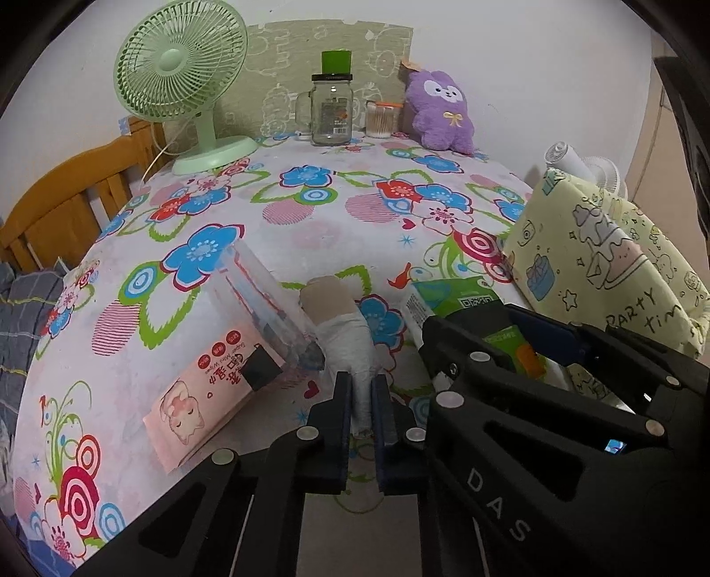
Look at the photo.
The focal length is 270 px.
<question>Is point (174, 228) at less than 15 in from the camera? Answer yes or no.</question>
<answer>yes</answer>
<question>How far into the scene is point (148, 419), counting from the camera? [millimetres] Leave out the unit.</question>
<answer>114</answer>
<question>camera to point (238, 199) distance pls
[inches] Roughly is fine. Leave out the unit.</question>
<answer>11</answer>
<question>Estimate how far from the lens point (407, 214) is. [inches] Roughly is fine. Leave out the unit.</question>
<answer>10</answer>
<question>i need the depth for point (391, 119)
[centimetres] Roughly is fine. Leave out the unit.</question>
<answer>45</answer>
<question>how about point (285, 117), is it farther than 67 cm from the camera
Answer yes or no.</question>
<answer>no</answer>
